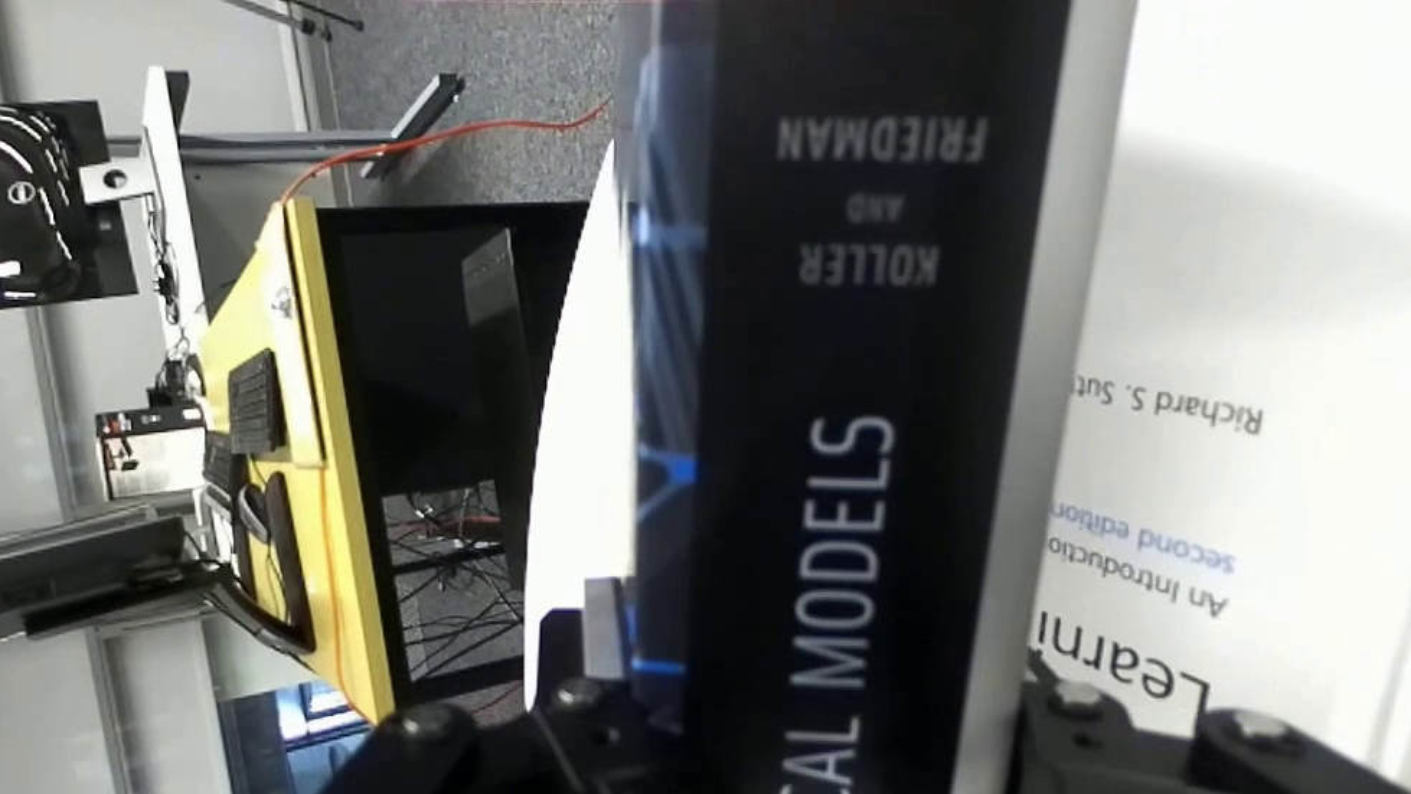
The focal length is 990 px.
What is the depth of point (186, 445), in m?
2.304
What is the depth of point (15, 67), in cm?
316.6
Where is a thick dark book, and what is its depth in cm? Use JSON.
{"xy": [871, 139], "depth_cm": 9.6}
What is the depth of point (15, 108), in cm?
231.6
